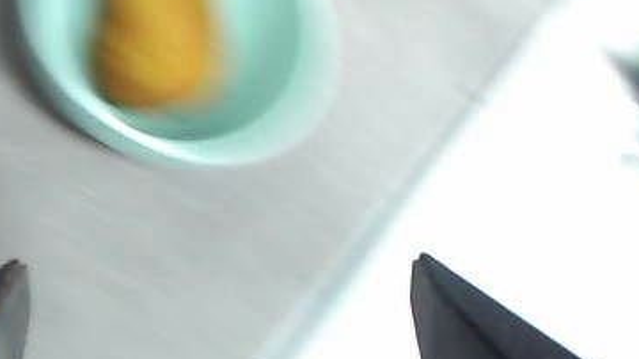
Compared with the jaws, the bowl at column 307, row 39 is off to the right.
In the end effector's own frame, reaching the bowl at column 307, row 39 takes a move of 3.5 cm right, 3.0 cm down and 22.1 cm forward.
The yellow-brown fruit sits 20.2 cm from the gripper's fingertips.
